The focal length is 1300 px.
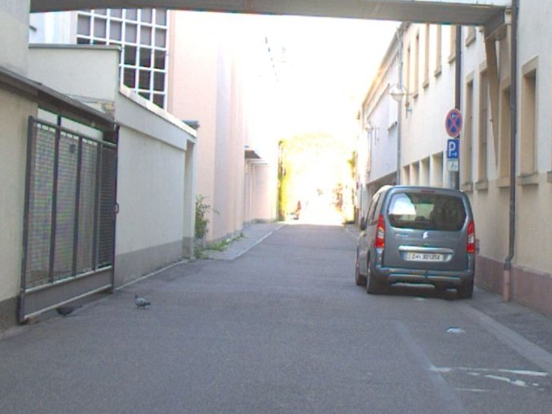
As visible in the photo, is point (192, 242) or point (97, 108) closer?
point (97, 108)

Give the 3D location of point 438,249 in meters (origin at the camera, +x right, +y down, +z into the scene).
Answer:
(2.68, 0.67, 21.45)

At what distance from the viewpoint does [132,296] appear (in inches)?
777

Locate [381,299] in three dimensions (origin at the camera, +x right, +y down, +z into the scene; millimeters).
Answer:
(1734, 1441, 21409)

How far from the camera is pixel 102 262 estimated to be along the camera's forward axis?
18.1 metres

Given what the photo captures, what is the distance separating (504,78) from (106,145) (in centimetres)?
723

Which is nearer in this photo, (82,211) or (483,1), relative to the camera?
(82,211)

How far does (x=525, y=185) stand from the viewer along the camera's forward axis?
750 inches

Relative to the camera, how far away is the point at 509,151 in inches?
872

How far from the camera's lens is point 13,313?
13.1 m

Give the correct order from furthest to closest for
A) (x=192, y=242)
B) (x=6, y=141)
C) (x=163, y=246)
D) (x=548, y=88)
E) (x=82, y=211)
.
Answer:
(x=192, y=242)
(x=163, y=246)
(x=548, y=88)
(x=82, y=211)
(x=6, y=141)

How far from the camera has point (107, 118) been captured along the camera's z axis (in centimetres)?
1927

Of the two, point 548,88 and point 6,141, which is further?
point 548,88

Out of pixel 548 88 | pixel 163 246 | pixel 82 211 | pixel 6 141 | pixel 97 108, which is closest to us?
pixel 6 141

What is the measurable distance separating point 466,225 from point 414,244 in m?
0.93

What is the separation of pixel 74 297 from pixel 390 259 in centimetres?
698

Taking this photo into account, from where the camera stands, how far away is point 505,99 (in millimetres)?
22222

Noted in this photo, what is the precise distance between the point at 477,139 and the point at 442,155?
7.25 m

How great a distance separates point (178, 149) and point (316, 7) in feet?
24.1

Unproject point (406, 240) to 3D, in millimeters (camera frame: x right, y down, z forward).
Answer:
(2139, 529, 21460)

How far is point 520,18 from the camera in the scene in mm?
20266

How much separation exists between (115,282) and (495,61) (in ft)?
25.6

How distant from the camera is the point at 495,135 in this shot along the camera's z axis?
75.8 ft
